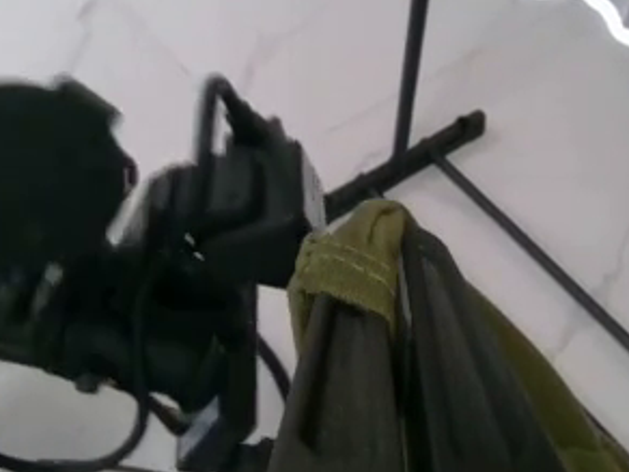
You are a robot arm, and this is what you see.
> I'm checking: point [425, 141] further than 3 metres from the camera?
no
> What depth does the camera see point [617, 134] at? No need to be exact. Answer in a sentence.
As far as I can tell, point [617, 134] is 1.3 metres from the camera.
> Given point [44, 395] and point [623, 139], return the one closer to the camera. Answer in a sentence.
Comparing how far point [44, 395] and point [623, 139] are from the camera, the nearer is point [44, 395].
